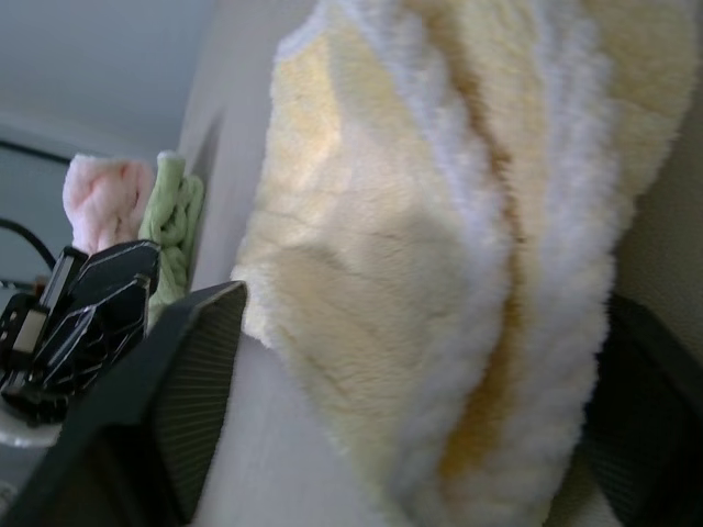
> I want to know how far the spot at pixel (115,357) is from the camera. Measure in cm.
17.6
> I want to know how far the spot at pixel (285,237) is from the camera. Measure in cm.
15.1
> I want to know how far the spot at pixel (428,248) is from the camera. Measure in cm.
8.0
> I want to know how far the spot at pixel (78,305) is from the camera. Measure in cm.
17.3
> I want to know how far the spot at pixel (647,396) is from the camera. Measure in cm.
6.3
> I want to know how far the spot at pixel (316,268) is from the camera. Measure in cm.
11.9
